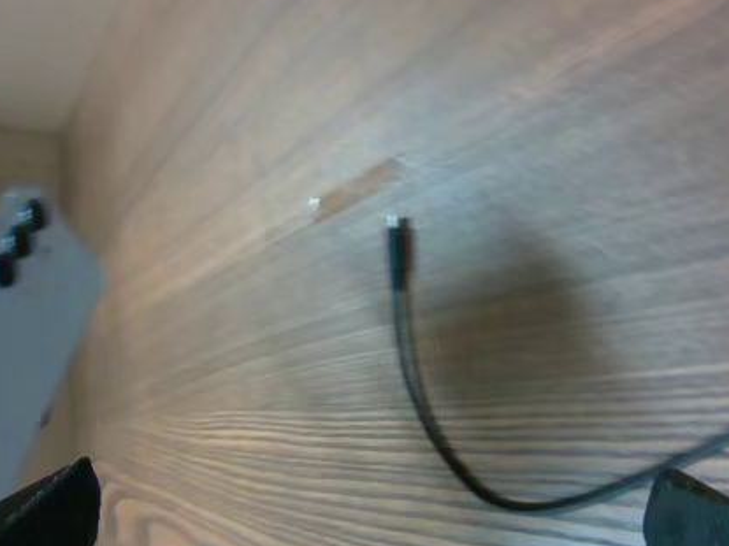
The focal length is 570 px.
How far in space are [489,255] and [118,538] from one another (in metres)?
0.67

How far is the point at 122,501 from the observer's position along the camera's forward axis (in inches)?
27.48

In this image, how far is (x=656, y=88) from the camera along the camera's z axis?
0.681 feet

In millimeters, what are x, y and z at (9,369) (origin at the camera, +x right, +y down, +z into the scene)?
(-144, 39, 231)

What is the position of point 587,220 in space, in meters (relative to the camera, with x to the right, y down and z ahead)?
(0.090, -0.021, 0.228)

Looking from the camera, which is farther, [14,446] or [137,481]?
[137,481]

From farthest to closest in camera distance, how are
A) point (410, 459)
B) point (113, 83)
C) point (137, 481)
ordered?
point (113, 83), point (137, 481), point (410, 459)

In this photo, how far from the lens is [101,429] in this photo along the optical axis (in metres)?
0.77

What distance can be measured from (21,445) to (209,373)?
0.27m

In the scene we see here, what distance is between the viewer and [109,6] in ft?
2.32

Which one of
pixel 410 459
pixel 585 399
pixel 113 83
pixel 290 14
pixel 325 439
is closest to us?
pixel 585 399

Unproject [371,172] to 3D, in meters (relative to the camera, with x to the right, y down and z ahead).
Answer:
(0.004, -0.058, 0.333)

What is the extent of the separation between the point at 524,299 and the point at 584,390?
0.152 feet

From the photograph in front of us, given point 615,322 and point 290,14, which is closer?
point 615,322

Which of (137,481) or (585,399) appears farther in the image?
(137,481)

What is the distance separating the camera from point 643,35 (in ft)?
0.69

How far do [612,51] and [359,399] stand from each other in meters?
0.22

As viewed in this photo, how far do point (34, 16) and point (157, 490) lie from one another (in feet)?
1.93

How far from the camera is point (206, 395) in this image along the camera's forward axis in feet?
1.66

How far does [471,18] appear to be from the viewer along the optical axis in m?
0.28

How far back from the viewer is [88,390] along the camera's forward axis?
817 millimetres

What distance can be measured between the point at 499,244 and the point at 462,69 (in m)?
0.09

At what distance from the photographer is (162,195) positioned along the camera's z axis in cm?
59.6
